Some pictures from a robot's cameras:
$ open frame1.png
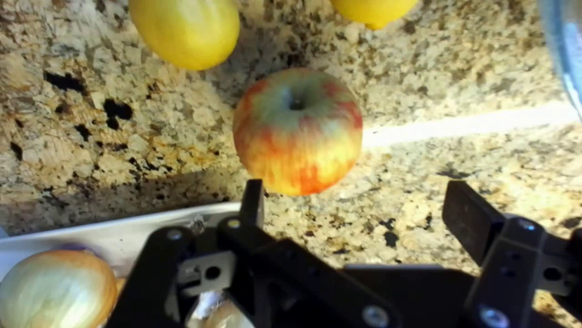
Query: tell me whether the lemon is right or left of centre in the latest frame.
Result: Left
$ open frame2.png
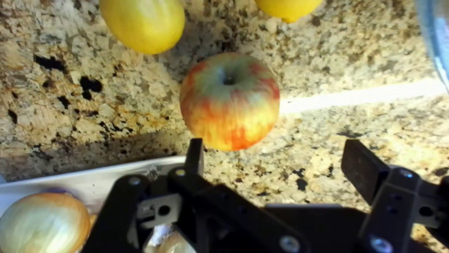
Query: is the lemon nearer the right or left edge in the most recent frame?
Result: Left
